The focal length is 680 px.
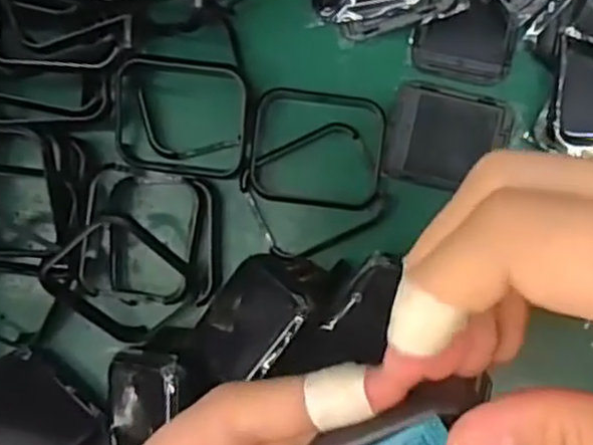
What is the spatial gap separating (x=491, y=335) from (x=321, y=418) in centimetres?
4.6

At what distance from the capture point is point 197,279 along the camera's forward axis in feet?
0.763

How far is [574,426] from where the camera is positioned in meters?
0.133

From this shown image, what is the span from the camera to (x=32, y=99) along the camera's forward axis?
0.249 meters

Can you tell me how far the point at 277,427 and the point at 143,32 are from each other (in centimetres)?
15.0

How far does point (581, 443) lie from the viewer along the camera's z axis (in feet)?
0.430

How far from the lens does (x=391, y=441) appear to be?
0.155 m

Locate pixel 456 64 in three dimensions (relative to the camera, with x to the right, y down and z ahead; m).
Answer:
(0.054, -0.052, 0.232)

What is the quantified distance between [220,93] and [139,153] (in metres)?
0.035

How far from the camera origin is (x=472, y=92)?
9.12 inches

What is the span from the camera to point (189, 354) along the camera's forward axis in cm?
22.9

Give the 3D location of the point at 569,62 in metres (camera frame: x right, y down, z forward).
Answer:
(0.087, -0.050, 0.219)

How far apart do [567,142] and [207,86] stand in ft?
0.408

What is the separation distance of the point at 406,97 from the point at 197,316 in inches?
4.02

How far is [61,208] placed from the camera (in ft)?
0.746

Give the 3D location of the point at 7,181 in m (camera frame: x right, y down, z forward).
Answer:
(-0.102, -0.014, 0.252)

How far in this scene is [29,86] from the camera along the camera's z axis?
24.7 centimetres
